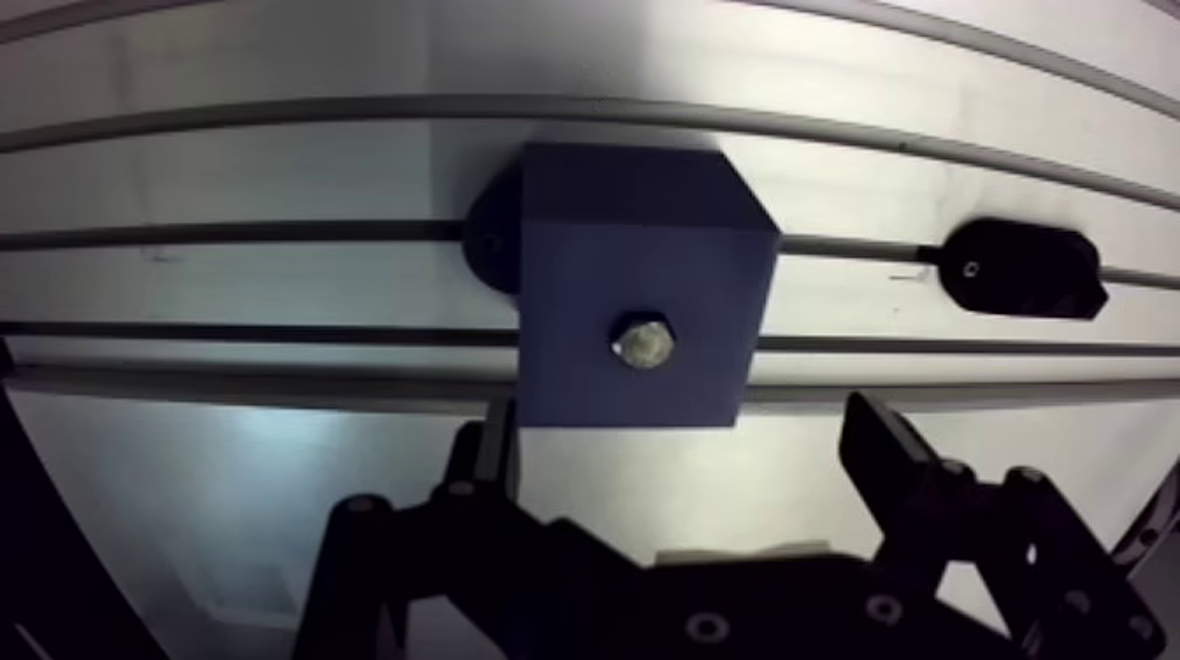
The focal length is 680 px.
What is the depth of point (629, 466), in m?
0.321
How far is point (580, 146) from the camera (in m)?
0.234
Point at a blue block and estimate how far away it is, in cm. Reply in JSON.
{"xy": [648, 232], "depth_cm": 18.4}
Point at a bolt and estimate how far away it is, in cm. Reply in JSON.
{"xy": [641, 337], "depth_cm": 19.8}
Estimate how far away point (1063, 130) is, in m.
0.233
